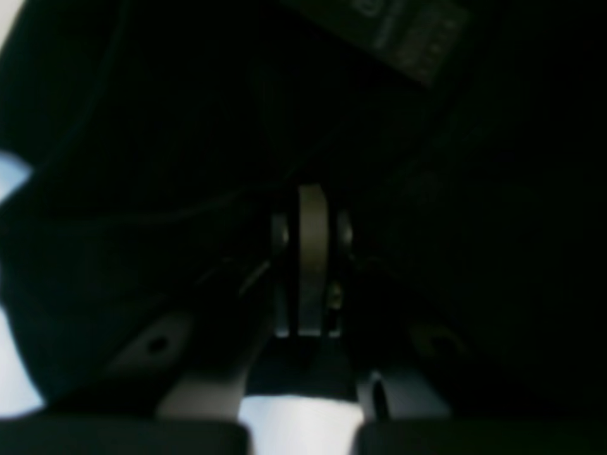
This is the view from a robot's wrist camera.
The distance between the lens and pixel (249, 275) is 81 millimeters.
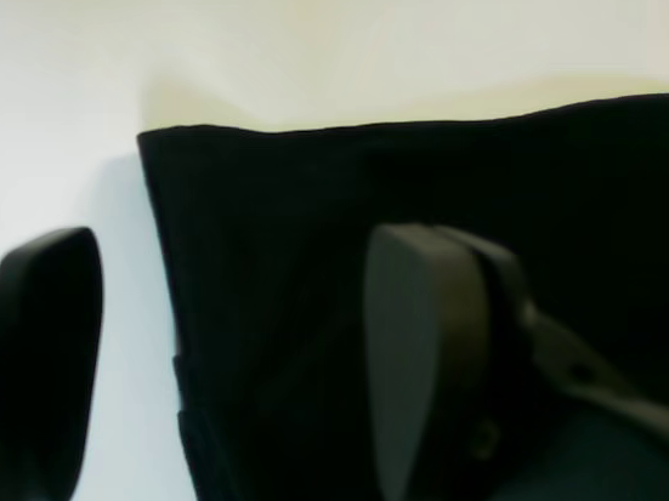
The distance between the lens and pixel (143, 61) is 228 millimeters.
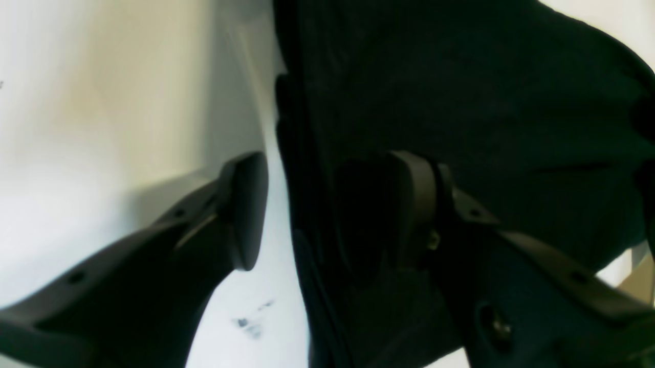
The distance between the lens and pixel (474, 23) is 152 millimeters.
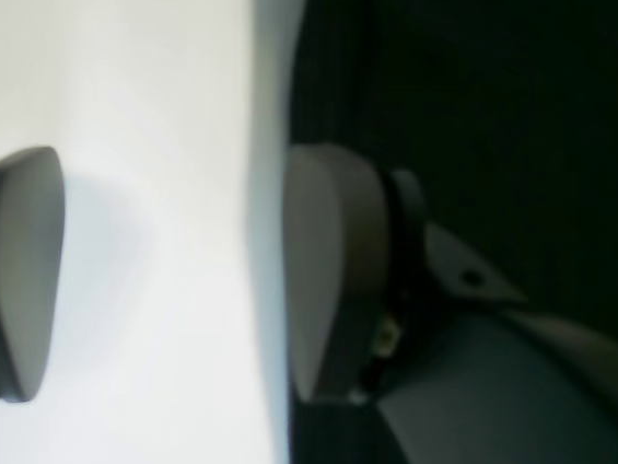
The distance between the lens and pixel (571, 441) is 68 millimeters.
